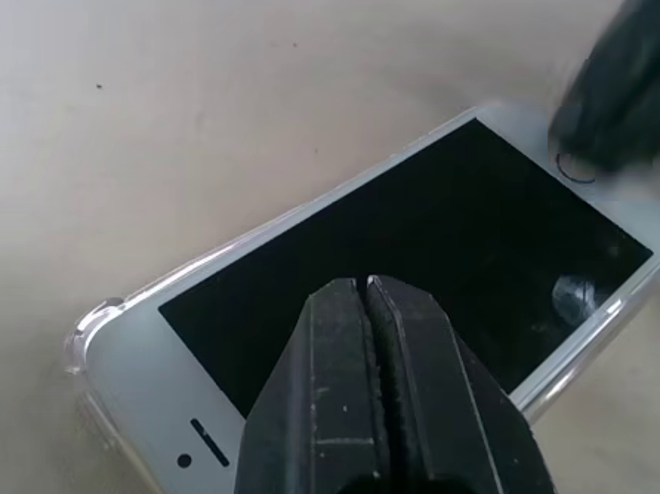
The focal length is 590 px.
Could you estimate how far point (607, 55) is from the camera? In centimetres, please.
11.0 centimetres.
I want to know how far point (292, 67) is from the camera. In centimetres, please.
17.0 centimetres, roughly.
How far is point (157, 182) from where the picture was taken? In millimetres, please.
Close to 134 millimetres.
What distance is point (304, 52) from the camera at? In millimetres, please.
About 175 millimetres from the camera.
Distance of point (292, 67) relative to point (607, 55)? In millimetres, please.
approx 88 millimetres
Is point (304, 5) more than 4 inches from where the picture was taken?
Yes
